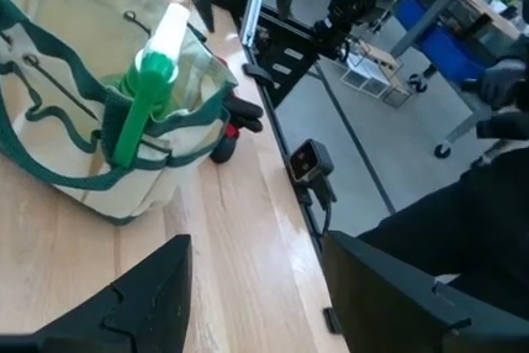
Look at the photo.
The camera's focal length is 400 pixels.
[request] End effector frame, image vertical: up or down toward the beige gardening bag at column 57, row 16?
[reply] up
[request] left/right distance from the fingertips to the beige gardening bag
Use centimeters.
[reply] left by 14.8 centimetres
[request] Given the gripper's current pointing direction, how far ahead of the fingertips is the beige gardening bag? Use centimeters.
[reply] 26.7 centimetres
